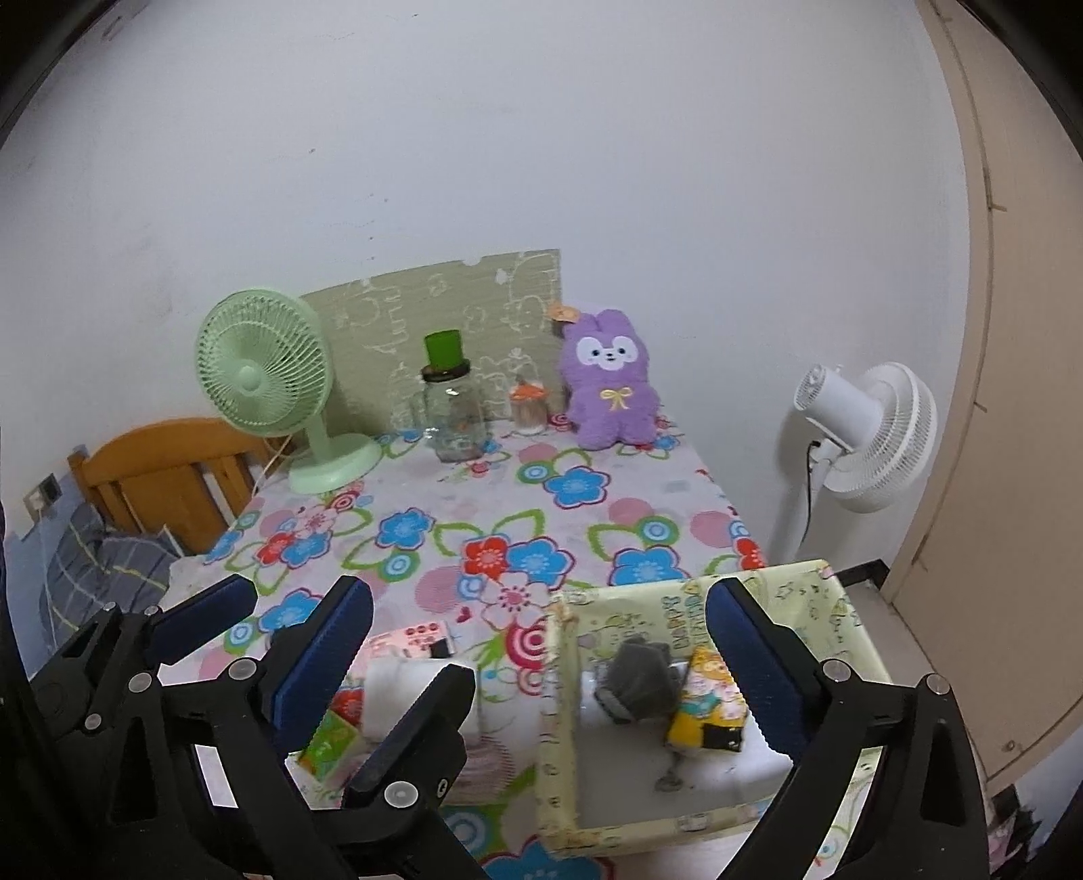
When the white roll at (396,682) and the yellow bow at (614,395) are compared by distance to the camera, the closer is the white roll.
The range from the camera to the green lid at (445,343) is 53 centimeters.
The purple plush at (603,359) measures 12 centimeters across.
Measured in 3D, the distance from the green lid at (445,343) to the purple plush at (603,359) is 22 centimeters.
